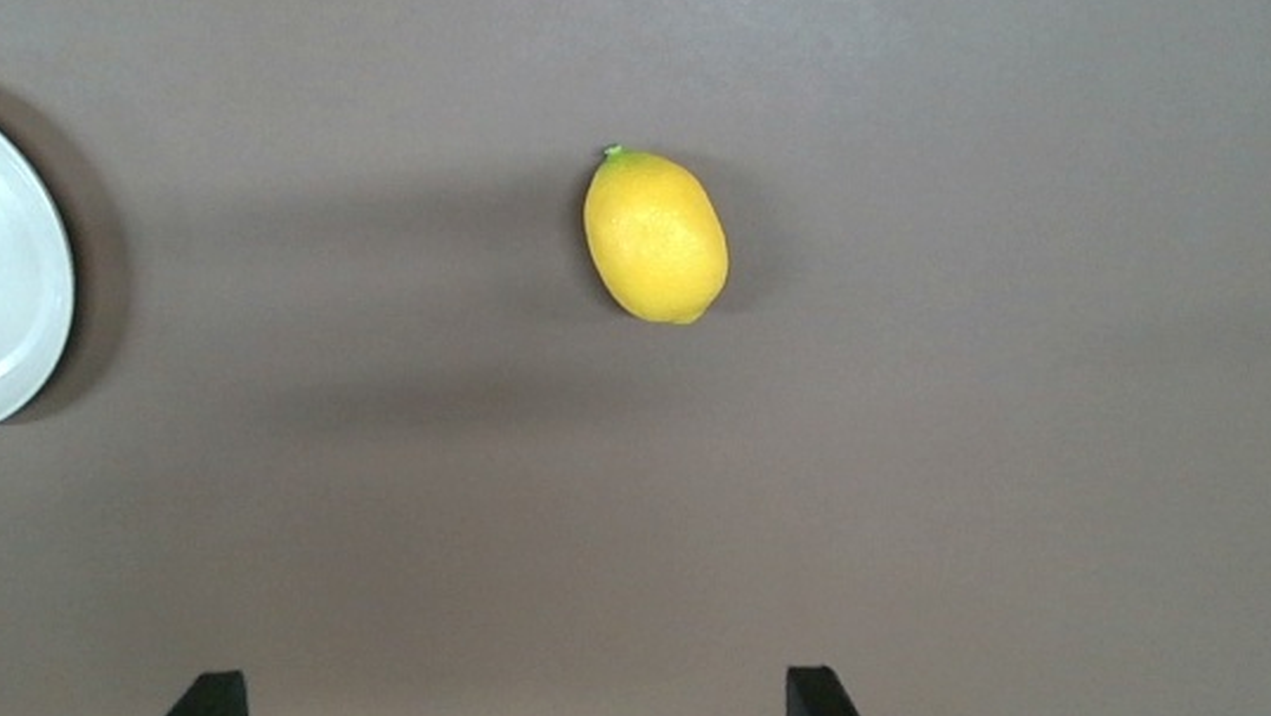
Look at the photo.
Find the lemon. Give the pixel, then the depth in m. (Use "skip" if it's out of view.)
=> (655, 237), 0.423 m
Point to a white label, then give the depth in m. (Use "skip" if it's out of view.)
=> skip
